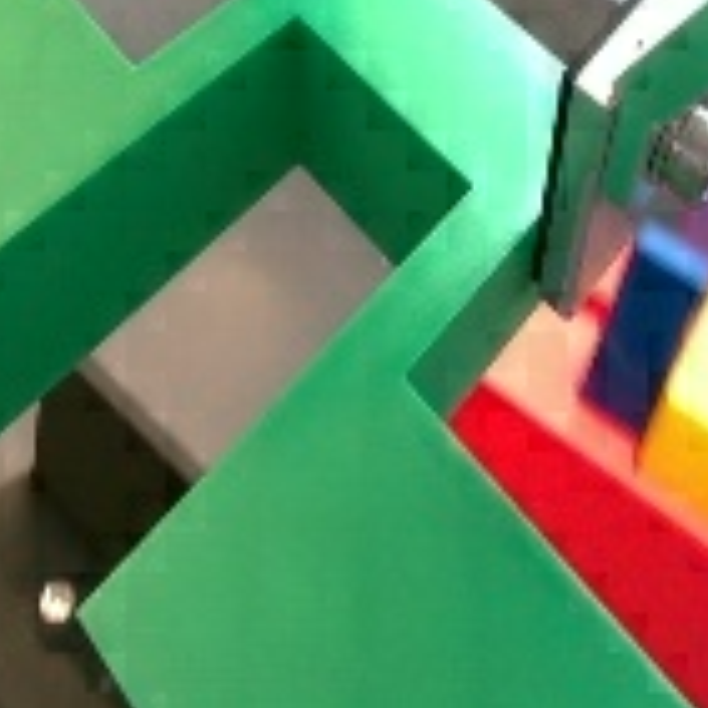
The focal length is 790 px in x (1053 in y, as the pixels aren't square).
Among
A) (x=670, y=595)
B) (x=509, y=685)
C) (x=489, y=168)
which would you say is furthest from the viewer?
(x=670, y=595)

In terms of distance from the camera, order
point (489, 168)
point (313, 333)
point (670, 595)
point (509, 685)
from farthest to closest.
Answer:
point (313, 333)
point (670, 595)
point (489, 168)
point (509, 685)

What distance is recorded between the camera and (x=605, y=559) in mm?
303

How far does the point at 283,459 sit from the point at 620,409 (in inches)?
9.86

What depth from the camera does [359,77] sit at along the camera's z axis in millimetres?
126

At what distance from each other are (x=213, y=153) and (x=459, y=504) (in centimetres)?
6.5

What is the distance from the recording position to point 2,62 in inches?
4.85

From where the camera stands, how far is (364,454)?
0.10 metres

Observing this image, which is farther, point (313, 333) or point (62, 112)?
point (313, 333)

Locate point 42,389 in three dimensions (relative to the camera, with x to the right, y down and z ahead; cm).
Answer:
(-5.1, 0.4, 13.1)

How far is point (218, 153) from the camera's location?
0.13m

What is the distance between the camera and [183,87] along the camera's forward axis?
0.12 metres

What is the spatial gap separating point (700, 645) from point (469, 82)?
0.23m

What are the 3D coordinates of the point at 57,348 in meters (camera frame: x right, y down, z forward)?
(-0.047, -0.001, 0.128)

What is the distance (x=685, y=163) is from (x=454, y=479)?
0.147 ft

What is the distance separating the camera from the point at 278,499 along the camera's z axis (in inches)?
3.83

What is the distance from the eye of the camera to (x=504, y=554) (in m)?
0.09

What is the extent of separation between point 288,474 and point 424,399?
0.91 inches

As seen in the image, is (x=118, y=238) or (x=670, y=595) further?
(x=670, y=595)

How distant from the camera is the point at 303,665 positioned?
0.09m

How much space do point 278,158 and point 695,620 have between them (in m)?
0.22

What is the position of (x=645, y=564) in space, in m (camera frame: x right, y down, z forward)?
(0.110, 0.060, 0.294)
